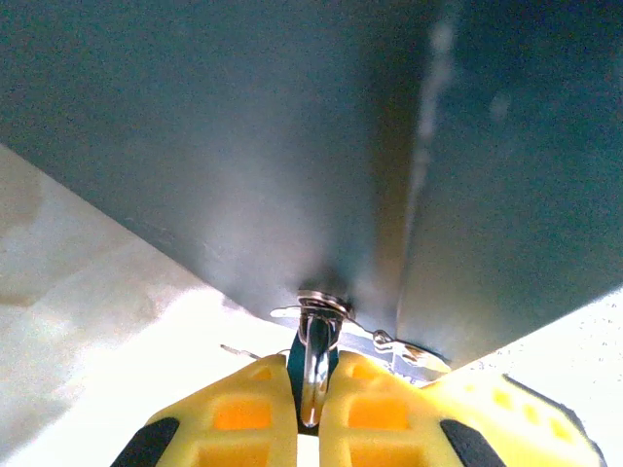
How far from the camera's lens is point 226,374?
0.150 meters

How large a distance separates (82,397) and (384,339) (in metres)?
0.072

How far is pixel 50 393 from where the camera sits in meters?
0.075

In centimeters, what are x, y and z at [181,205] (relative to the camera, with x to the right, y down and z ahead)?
(-2.1, -0.5, 6.4)

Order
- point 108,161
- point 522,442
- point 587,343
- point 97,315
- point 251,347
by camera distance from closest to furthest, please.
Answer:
point 108,161
point 97,315
point 522,442
point 251,347
point 587,343

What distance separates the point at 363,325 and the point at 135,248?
5.7 cm

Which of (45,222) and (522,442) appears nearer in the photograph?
(45,222)

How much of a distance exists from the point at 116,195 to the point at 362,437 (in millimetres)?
57

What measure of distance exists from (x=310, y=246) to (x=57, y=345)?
53 mm

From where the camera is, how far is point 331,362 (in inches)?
3.25

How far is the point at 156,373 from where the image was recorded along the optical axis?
106 millimetres

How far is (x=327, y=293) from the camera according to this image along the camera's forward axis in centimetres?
8.2

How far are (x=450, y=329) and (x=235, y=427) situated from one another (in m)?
0.047

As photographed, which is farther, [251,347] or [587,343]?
[587,343]

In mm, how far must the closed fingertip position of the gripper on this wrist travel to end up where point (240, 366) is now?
75

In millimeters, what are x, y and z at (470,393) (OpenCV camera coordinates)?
(56, 53, 129)

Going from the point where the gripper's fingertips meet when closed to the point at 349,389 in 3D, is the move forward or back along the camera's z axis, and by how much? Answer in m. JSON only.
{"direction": "back", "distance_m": 0.020}

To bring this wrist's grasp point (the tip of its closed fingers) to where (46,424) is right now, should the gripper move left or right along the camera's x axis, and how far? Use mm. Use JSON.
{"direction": "left", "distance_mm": 52}

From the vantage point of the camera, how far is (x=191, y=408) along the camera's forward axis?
67 millimetres

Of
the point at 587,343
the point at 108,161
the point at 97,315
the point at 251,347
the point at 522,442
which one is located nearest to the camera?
the point at 108,161

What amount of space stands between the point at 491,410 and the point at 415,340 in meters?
0.061

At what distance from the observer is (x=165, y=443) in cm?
5.7

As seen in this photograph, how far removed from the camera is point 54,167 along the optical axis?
6.2 centimetres

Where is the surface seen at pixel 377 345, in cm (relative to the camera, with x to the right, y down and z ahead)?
(2.0, 3.0, 10.6)

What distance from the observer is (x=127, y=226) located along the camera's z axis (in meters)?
0.079

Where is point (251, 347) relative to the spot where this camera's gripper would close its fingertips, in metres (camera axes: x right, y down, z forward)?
(-0.024, 0.014, 0.074)

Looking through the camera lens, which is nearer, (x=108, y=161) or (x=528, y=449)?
(x=108, y=161)
